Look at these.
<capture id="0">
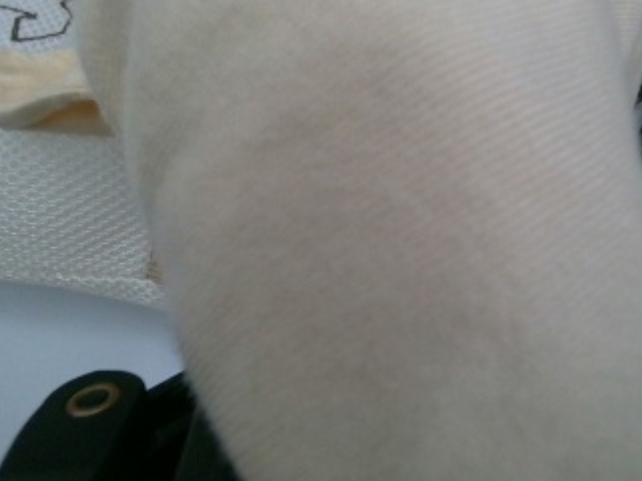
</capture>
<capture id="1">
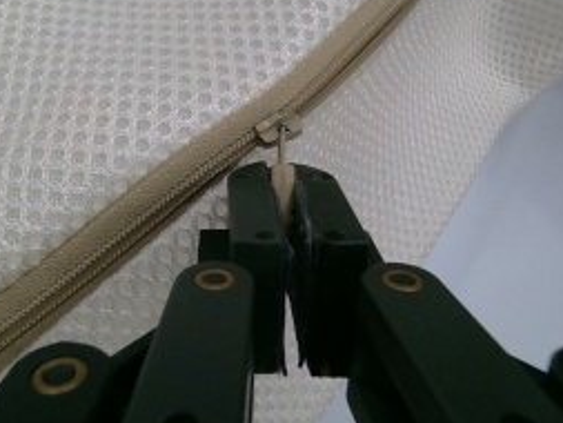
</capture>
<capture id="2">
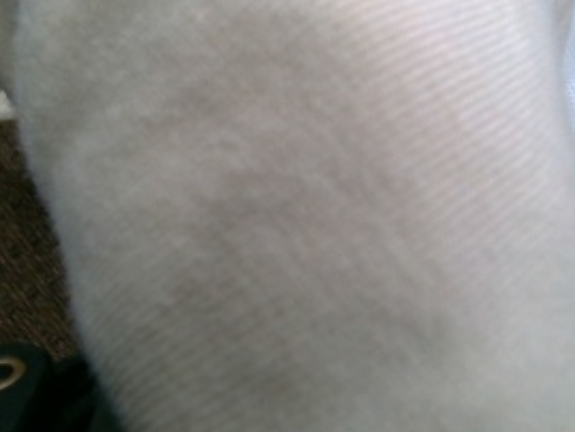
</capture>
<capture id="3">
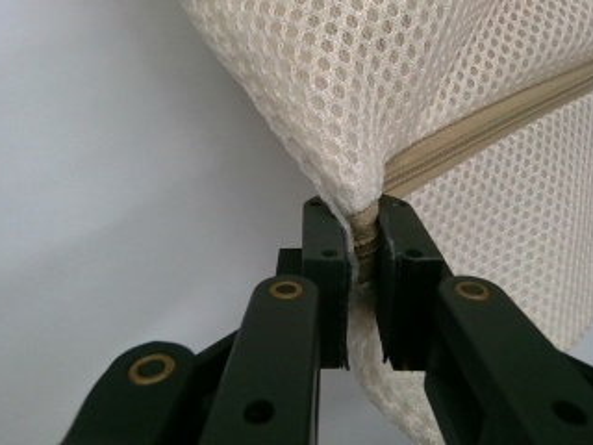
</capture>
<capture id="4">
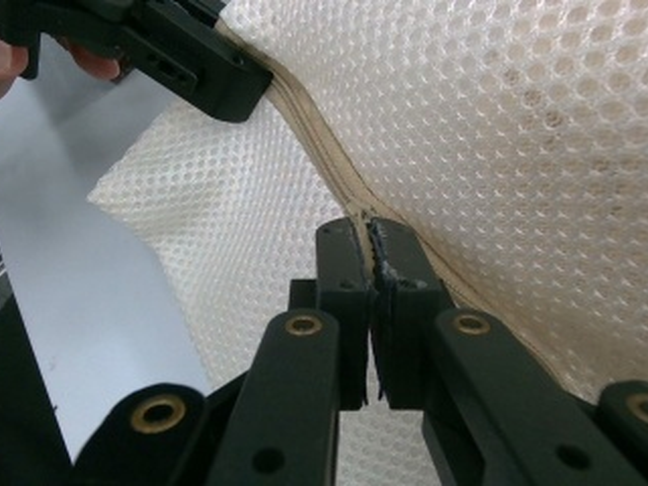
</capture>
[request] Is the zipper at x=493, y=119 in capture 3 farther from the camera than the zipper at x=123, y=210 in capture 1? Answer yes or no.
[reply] Yes
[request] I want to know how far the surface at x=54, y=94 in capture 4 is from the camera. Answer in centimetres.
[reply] Roughly 29.5 centimetres
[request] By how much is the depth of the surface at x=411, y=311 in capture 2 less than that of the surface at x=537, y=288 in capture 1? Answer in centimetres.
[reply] 17.0 centimetres
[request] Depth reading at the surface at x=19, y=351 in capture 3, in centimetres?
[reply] Roughly 11.9 centimetres
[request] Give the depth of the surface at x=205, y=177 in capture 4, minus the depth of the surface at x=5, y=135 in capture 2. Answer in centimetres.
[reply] -8.5 centimetres
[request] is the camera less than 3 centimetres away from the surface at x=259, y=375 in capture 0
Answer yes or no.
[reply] No
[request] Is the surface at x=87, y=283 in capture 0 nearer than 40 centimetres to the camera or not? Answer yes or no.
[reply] Yes
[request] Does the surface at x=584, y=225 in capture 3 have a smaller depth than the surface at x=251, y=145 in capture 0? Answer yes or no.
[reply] No
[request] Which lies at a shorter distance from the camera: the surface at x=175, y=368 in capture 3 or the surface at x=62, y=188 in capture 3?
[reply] The surface at x=175, y=368 in capture 3
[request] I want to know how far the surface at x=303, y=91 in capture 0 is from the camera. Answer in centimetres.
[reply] Roughly 6.0 centimetres
